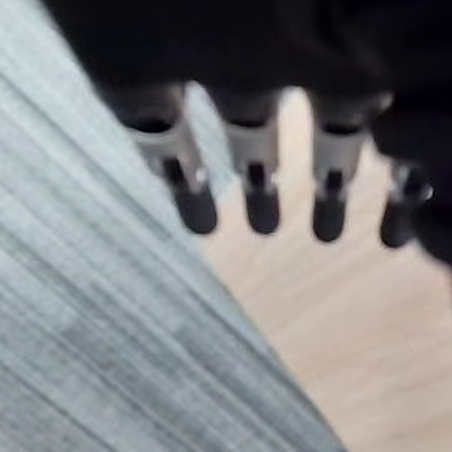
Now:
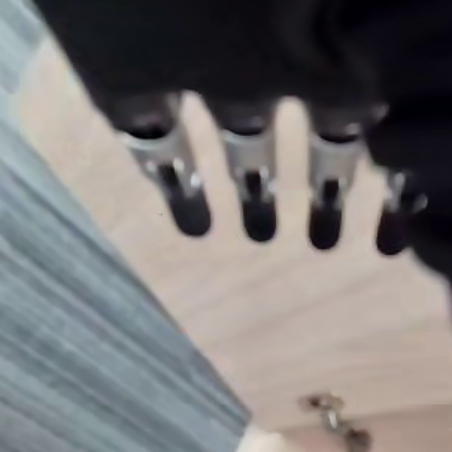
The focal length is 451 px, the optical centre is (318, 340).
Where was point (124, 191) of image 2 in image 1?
[295, 302]
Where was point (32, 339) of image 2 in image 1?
[201, 440]
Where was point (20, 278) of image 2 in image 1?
[194, 383]
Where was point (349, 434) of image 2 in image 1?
out of view
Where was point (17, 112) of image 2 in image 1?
[204, 240]
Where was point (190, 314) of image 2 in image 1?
[345, 414]
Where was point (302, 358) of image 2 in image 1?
out of view
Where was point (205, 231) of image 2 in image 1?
on the gripper
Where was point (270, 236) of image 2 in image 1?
on the gripper
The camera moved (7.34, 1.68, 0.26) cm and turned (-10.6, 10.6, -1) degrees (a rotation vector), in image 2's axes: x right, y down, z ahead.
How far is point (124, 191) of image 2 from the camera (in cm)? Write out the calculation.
Same point in image 1: (295, 302)
Lens distortion: small
With the camera's turn undone = (295, 302) rotated by (10.6, -10.6, 1) degrees = (209, 212)
Shift in x = 209 - 124 = 85 px
Pixels from centre = 209 - 318 = -109 px
Depth = (focal length * move right - pixels from centre * move ahead) / shift = (451 * 7.34 - (-109) * 0.26) / 85 = (3310.34 - (-28.34)) / 85 = 3338.68 / 85 = 39.3 cm
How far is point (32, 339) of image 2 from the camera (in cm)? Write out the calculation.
Same point in image 1: (201, 440)
Lens distortion: small
With the camera's turn undone = (201, 440) rotated by (10.6, -10.6, 1) degrees = (109, 356)
Shift in x = 109 - 32 = 77 px
Pixels from centre = 109 - 318 = -209 px
Depth = (focal length * move right - pixels from centre * move ahead) / shift = (451 * 7.34 - (-209) * 0.26) / 77 = (3310.34 - (-54.34)) / 77 = 3364.68 / 77 = 43.7 cm
